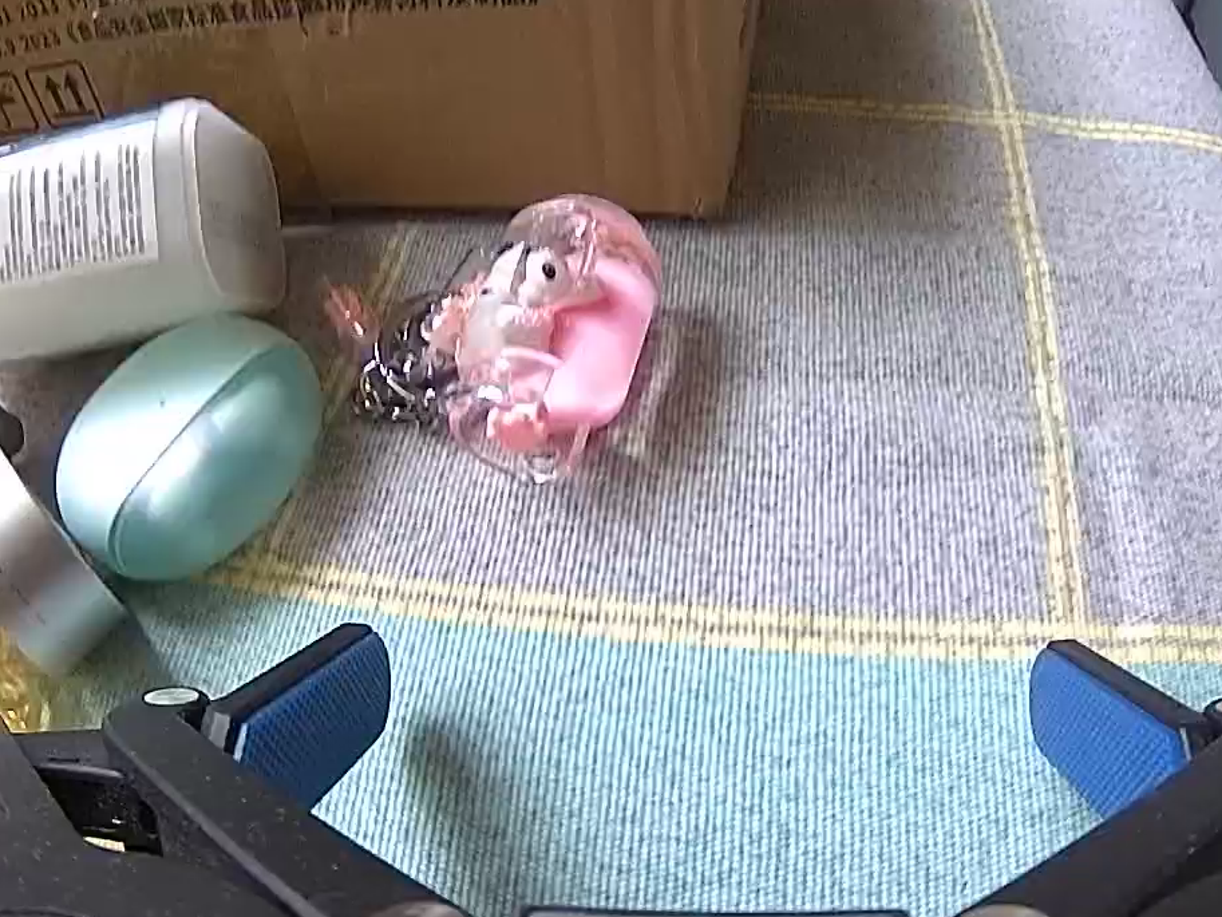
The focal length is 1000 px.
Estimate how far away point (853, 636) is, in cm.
16.4
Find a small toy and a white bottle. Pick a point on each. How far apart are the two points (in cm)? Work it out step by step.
Small toy: pixel (528, 358), depth ≈ 17.4 cm
White bottle: pixel (111, 230), depth ≈ 15.6 cm
Difference across the image ≈ 8.1 cm
Depth difference = 17.4 - 15.6 = 1.8 cm
Distance = √(difference across the image² + depth difference²) = √(8.1² + 1.8²) = 8.3 cm
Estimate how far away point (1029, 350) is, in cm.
20.5
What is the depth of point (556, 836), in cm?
14.2
